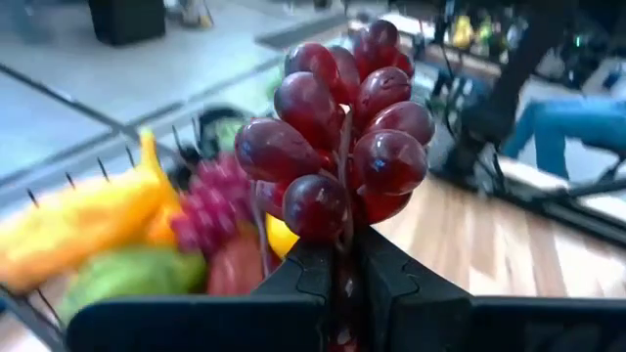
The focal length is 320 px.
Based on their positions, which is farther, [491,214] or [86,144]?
[86,144]

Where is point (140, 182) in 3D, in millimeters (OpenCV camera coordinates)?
(-130, 3, 235)

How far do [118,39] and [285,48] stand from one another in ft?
5.427

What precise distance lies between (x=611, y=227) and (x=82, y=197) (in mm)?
762

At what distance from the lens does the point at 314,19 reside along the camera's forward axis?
4844 mm

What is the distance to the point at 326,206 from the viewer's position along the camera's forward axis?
0.084 metres

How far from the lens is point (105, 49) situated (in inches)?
110.24

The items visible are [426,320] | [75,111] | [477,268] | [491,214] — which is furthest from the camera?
[75,111]

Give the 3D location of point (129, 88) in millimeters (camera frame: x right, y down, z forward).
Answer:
(-1397, -682, 2366)

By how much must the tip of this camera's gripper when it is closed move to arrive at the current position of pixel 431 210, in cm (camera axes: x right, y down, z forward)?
(18.2, 3.3, 41.2)

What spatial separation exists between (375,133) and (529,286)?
0.467 meters

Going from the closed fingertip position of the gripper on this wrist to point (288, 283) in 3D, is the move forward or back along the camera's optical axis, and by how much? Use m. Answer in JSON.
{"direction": "back", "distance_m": 0.046}

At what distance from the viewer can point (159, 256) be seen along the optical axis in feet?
0.761

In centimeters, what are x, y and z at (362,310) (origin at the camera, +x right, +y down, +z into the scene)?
(1.2, 3.3, 8.0)

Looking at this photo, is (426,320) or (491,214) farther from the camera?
(491,214)

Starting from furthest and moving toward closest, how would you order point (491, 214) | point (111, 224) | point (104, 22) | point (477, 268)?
1. point (104, 22)
2. point (491, 214)
3. point (477, 268)
4. point (111, 224)

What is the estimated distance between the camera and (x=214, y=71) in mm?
2872

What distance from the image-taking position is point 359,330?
82mm

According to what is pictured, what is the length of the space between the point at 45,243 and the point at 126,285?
5.9cm

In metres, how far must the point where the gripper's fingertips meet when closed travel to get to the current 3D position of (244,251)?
0.159

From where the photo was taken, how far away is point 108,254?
0.693ft

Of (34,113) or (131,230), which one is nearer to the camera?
(131,230)

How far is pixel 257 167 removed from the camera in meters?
0.093

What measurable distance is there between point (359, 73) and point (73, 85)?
2.822 meters

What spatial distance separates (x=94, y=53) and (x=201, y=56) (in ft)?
2.906

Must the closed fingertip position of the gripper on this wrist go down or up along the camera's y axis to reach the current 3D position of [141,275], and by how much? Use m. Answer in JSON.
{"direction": "down", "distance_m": 0.045}

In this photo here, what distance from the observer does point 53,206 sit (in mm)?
210
